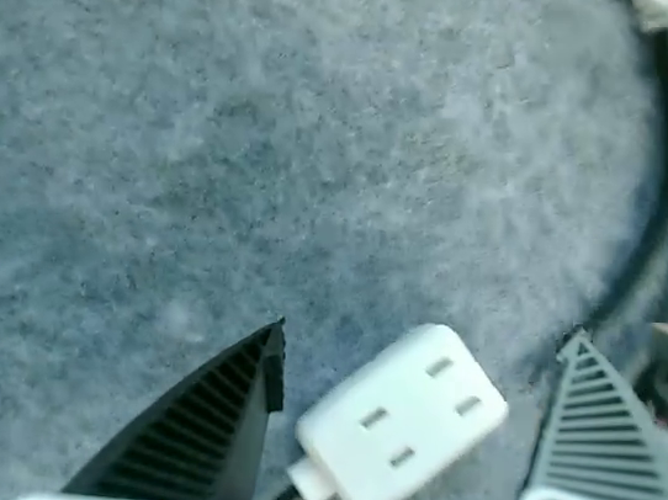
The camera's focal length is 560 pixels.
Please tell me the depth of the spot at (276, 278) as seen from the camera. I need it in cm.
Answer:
18.9 cm
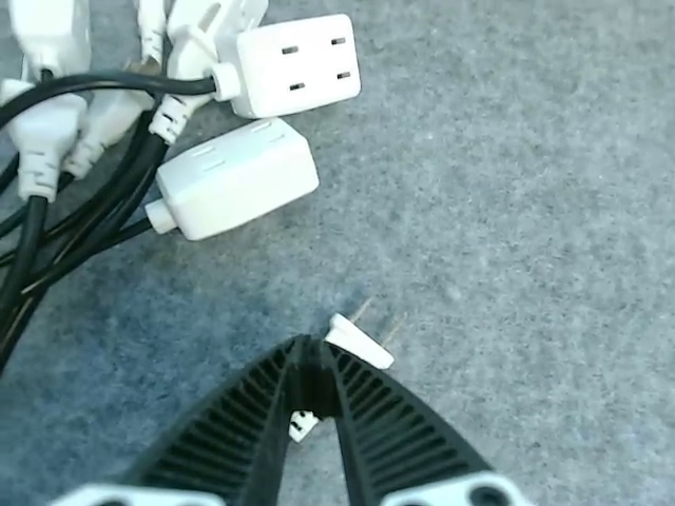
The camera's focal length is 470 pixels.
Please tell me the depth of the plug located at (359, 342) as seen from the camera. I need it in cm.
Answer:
15.5 cm
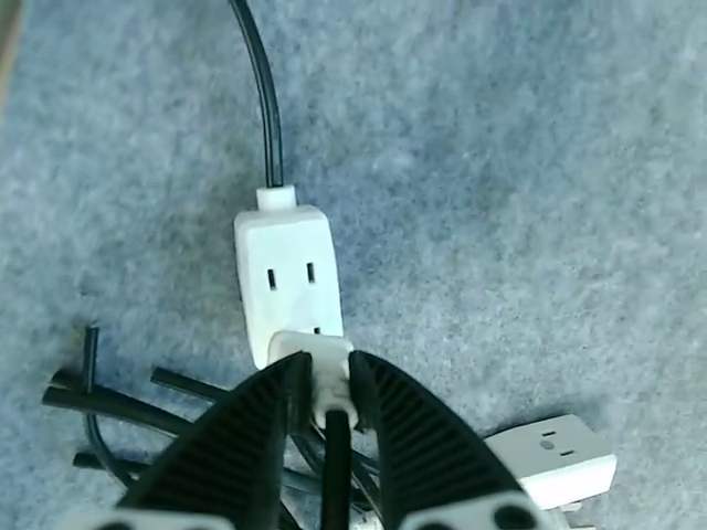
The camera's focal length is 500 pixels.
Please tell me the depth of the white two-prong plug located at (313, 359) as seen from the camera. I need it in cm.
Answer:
13.1 cm
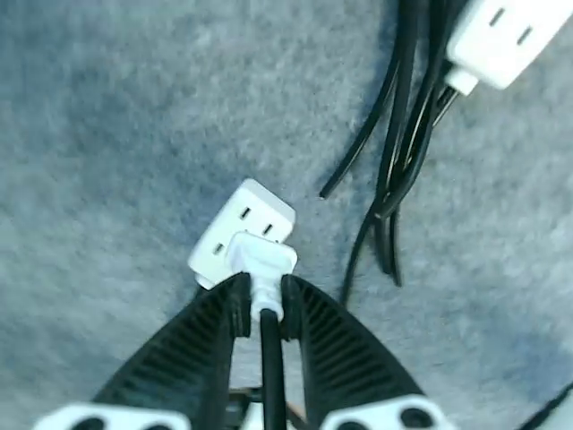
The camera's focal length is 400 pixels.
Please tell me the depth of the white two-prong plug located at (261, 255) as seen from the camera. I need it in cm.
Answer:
15.1 cm
